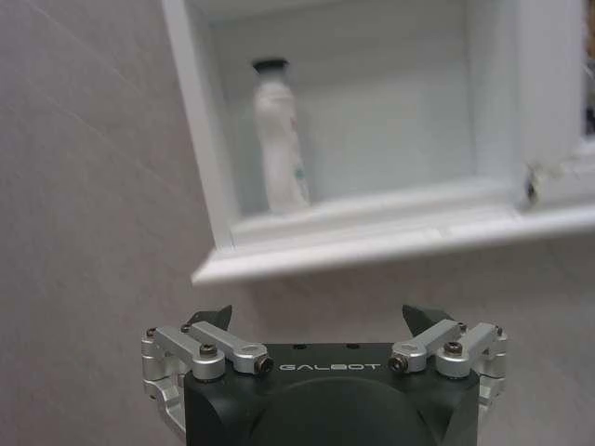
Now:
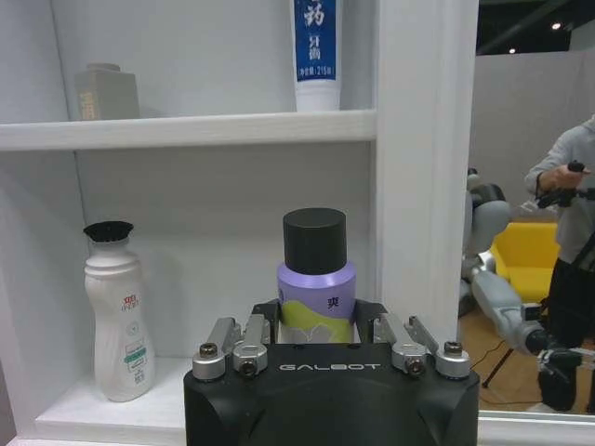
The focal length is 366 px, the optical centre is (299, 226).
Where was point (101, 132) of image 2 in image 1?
out of view
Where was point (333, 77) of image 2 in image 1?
out of view
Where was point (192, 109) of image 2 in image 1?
out of view
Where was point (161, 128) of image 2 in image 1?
out of view
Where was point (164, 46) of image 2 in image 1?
out of view
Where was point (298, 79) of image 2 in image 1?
out of view
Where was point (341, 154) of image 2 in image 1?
out of view
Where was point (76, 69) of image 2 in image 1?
out of view
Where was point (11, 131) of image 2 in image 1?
out of view
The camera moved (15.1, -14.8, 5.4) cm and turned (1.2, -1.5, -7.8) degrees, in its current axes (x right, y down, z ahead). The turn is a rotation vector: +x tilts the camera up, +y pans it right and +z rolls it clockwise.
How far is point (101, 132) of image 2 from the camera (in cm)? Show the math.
Match in image 1: out of view, so can't triangulate
Depth ≈ 23.5 cm
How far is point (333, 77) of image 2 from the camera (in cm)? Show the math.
Match in image 1: out of view, so can't triangulate
Depth ≈ 25.4 cm
